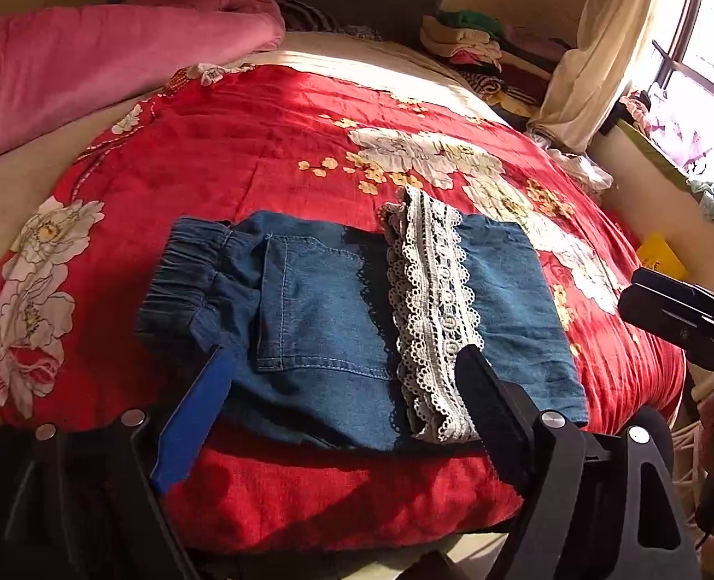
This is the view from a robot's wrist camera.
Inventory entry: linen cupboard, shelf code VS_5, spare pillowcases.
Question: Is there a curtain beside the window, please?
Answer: Yes, there is a light-coloured curtain beside the window.

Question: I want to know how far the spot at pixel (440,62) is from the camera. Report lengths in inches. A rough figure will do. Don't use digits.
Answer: Sixty inches

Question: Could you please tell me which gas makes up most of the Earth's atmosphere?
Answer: Nitrogen makes up most of the Earth's atmosphere.

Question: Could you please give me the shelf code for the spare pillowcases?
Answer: VS_5

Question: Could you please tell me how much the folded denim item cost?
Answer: I'm sorry, but the price can't be told from this photo.

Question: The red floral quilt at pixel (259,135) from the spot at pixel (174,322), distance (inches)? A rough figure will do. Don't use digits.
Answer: Twelve inches

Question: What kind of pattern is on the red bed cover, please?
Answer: Large pale flowers

